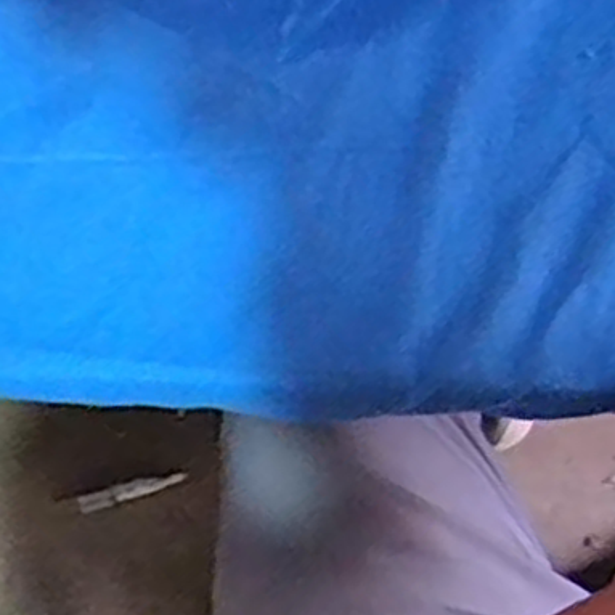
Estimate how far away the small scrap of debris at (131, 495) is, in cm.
104.4
